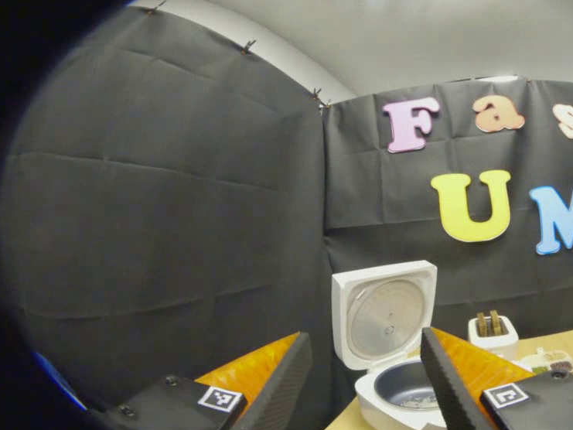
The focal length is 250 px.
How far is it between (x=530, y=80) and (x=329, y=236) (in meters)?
1.500

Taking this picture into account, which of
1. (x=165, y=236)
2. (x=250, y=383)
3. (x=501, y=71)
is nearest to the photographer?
(x=250, y=383)

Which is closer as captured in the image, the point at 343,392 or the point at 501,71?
the point at 343,392

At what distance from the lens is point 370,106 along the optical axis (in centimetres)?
122.7

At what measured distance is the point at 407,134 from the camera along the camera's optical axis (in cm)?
105.0

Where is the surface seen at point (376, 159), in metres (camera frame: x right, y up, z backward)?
(0.428, 0.316, -1.129)

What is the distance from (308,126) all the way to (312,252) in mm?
787

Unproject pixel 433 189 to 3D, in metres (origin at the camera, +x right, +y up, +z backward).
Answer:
(0.613, 0.134, -0.905)

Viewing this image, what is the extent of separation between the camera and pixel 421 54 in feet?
6.392

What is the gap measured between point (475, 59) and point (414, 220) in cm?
259.7

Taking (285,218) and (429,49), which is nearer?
(285,218)

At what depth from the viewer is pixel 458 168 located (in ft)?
2.788

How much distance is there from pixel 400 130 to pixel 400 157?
18.6cm

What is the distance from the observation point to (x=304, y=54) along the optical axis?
2.393 m

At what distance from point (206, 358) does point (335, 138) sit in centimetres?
132.9

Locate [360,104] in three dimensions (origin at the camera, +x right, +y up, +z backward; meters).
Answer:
(0.387, 0.743, -1.273)

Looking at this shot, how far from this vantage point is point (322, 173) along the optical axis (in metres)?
1.328

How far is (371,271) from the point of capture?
1.430ft

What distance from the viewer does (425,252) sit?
874mm

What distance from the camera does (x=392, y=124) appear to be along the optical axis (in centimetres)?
111.6

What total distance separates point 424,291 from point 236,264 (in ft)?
1.982

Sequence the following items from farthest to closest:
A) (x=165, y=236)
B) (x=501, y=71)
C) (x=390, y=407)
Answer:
(x=501, y=71), (x=165, y=236), (x=390, y=407)

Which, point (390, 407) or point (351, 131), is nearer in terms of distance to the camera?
point (390, 407)
